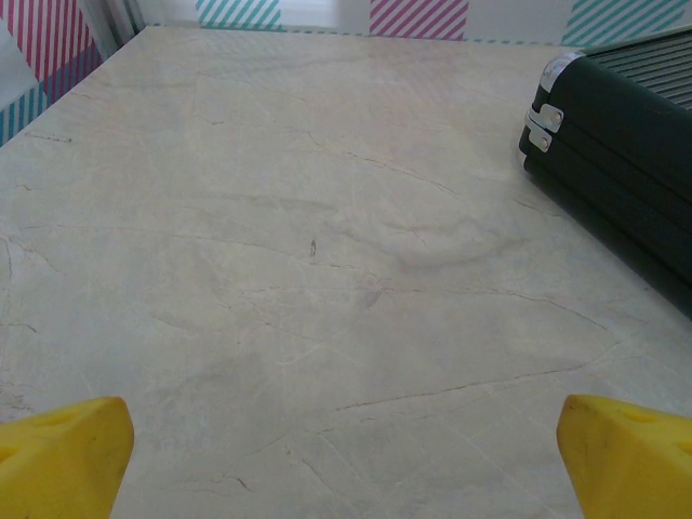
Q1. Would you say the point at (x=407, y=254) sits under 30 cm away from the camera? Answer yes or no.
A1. Yes

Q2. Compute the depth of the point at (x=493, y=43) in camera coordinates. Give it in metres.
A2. About 0.37 m.

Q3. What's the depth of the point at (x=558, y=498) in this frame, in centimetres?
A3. I'd say 13 cm.

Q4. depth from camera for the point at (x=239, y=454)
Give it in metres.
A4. 0.15 m.

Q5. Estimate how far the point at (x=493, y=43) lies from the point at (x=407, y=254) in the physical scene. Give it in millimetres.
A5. That's roughly 265 mm.

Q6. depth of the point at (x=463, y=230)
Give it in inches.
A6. Looks like 8 in.

